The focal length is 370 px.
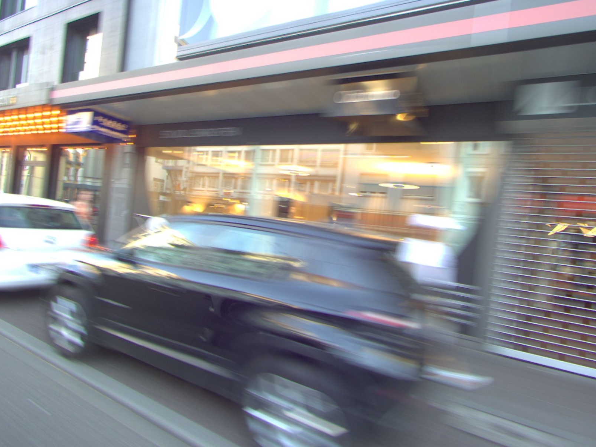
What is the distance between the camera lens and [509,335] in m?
6.22

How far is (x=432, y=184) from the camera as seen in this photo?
34.7 feet

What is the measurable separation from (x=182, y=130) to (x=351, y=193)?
7987mm

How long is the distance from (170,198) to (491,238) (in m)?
8.47

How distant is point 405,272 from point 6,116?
1206cm

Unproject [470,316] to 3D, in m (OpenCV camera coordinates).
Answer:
(2.48, 1.29, 5.35)

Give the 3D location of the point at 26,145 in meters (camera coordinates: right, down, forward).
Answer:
(-9.39, -2.60, 12.48)

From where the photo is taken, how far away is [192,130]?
847cm

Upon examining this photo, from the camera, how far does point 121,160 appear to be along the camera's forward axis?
9.66m

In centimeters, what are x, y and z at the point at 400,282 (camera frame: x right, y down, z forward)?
(68, 38, 246)

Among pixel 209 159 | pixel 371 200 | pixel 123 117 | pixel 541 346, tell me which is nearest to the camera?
pixel 541 346

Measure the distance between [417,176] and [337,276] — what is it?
25.6 feet

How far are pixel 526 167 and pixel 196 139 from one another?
650cm

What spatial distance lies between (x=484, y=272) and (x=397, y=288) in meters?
3.61

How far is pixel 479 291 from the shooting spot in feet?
17.5

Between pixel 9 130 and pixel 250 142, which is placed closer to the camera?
pixel 250 142

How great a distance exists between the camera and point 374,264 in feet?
7.66

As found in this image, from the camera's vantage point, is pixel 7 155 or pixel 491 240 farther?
pixel 7 155

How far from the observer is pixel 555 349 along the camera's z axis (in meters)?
5.83

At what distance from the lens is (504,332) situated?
209 inches

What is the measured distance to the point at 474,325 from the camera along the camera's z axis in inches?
209

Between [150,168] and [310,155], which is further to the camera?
[150,168]

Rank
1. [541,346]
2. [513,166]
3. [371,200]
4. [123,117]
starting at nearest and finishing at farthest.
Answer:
[513,166]
[541,346]
[123,117]
[371,200]
